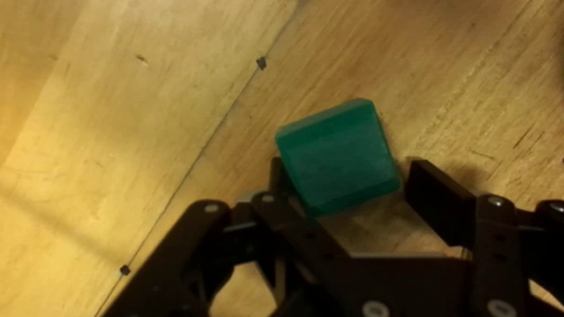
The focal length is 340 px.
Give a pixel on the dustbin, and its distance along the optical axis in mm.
I can't find the dustbin in this picture.
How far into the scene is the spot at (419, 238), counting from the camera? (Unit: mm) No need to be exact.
Looks like 176mm.
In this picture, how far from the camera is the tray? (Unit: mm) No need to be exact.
No tray in view, so I can't say.
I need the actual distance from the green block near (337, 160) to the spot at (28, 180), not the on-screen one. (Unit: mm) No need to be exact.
Just about 171mm.
